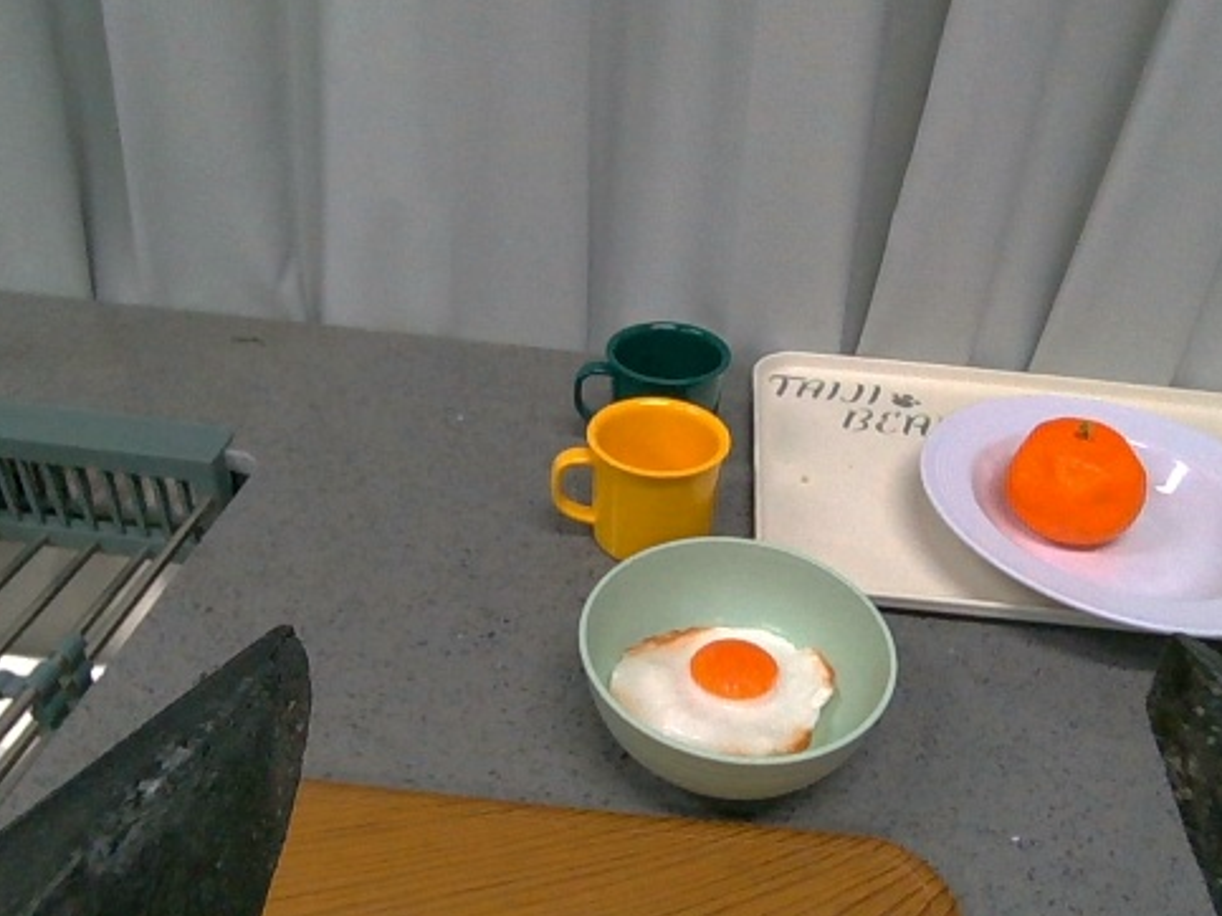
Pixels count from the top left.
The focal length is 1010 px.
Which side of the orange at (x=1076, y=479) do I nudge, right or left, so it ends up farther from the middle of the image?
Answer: left
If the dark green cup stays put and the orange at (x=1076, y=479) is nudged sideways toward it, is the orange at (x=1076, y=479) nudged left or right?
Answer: left
